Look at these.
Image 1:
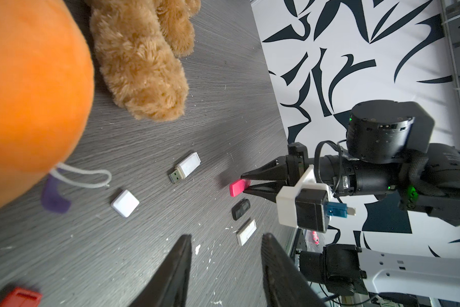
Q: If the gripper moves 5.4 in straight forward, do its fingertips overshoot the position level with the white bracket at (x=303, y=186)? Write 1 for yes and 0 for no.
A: 1
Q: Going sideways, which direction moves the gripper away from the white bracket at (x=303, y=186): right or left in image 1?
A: Left
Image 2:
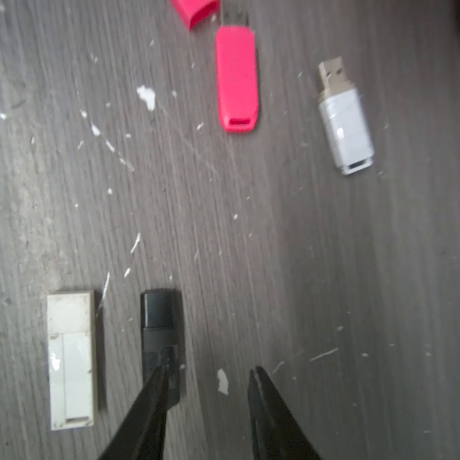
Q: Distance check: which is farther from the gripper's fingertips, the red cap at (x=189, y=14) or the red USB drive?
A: The red cap
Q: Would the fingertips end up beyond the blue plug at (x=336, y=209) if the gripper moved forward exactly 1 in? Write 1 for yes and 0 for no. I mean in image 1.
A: 0
